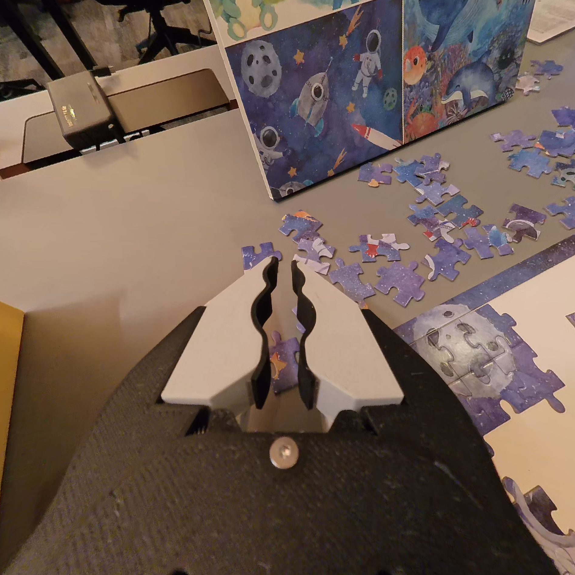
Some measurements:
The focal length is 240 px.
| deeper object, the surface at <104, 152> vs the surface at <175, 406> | the surface at <104, 152> |
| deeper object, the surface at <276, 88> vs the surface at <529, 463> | the surface at <276, 88> |
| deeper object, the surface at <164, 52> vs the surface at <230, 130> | the surface at <164, 52> |
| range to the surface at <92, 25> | 2093 millimetres |
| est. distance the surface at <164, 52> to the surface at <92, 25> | 919 millimetres |
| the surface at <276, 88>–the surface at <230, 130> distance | 120 millimetres |
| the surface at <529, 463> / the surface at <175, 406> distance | 197 millimetres |
